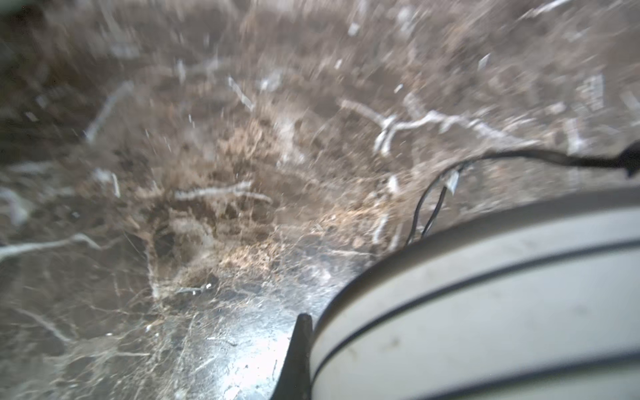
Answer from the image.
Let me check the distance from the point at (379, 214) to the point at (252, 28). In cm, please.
16.0 centimeters
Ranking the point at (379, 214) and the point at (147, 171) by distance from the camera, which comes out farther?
the point at (379, 214)
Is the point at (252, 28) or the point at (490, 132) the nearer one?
the point at (252, 28)
